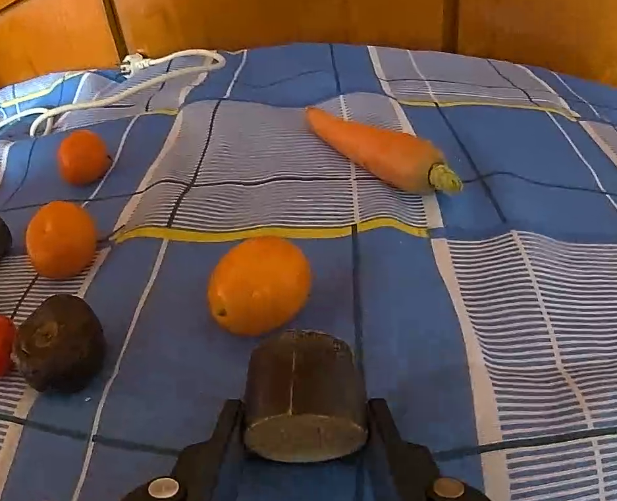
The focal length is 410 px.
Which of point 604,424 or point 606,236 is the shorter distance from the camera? point 604,424
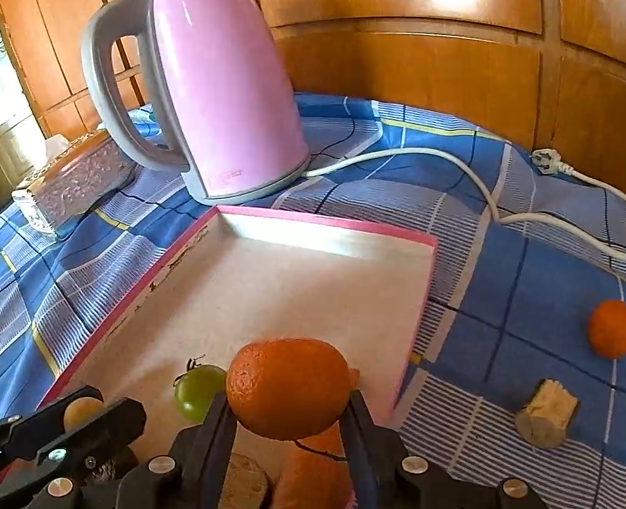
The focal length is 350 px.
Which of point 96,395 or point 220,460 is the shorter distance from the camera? point 220,460
